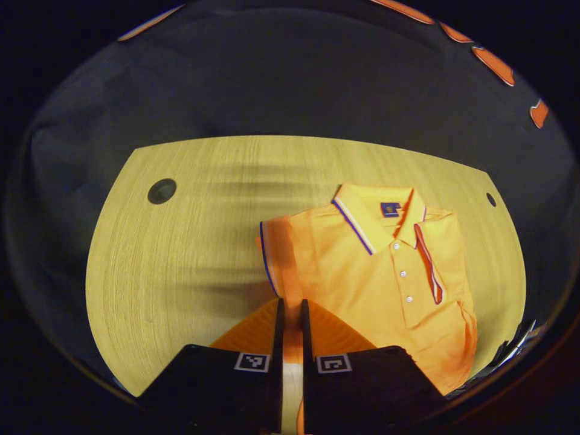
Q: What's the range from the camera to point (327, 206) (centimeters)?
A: Roughly 28.7 cm from the viewpoint.
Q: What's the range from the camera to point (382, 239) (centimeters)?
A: Roughly 26.3 cm from the viewpoint.
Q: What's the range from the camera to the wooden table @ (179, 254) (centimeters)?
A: Roughly 23.1 cm from the viewpoint.
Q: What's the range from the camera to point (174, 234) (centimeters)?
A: Roughly 24.3 cm from the viewpoint.
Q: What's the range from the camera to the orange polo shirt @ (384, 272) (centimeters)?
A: Roughly 23.9 cm from the viewpoint.
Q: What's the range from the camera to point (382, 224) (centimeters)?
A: Roughly 27.9 cm from the viewpoint.
